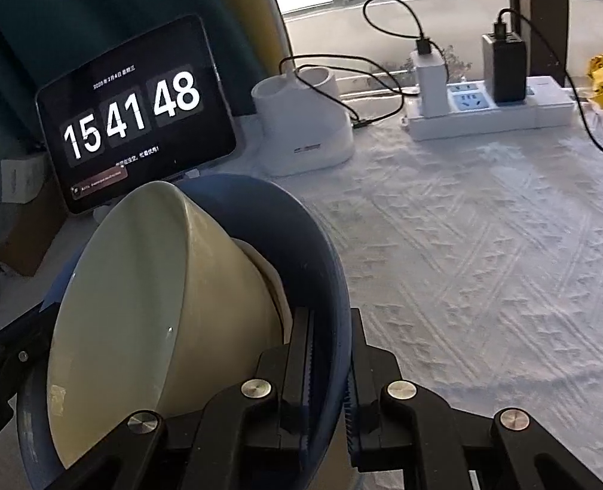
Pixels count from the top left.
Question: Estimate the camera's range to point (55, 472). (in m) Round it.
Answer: It's about 0.11 m away.

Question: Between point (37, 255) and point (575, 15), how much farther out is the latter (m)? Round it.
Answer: About 0.73 m further away.

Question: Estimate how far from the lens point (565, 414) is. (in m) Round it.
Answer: Maybe 0.16 m.

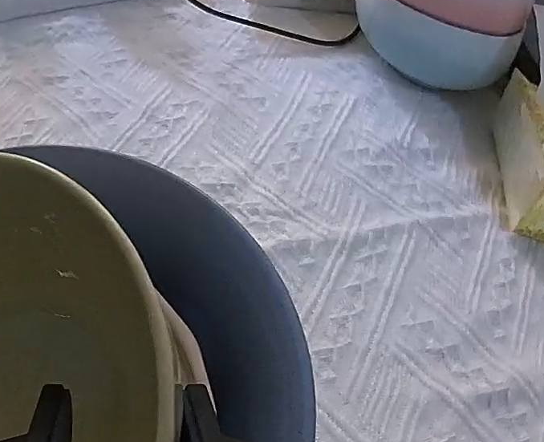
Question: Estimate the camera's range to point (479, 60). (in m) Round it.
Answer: It's about 0.27 m away.

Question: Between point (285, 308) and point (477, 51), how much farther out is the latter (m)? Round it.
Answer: About 0.14 m further away.

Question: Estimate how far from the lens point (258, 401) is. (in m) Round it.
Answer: Maybe 0.12 m.

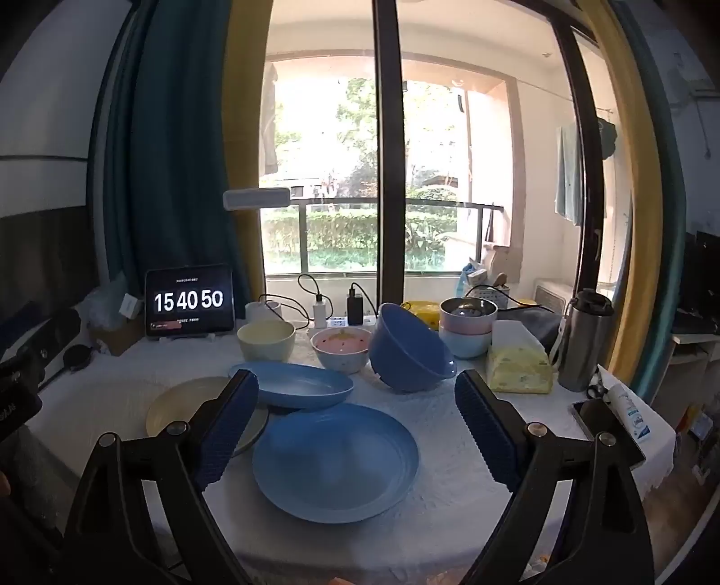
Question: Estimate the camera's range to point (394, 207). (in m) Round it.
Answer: It's about 0.73 m away.

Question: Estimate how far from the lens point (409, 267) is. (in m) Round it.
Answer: Maybe 2.34 m.

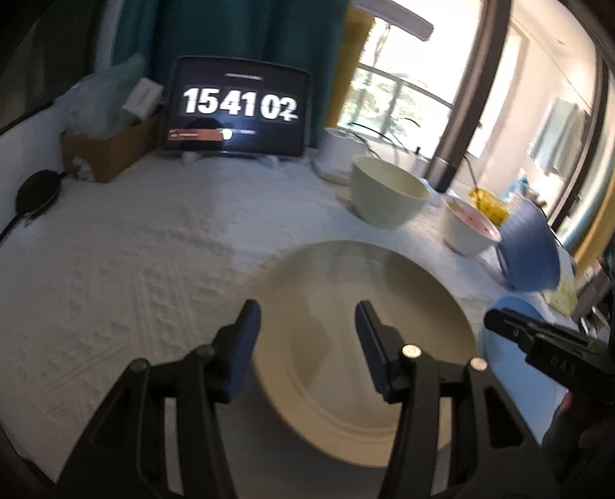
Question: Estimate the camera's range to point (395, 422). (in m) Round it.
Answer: It's about 0.12 m away.

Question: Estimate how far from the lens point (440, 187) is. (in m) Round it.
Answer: Maybe 0.43 m.

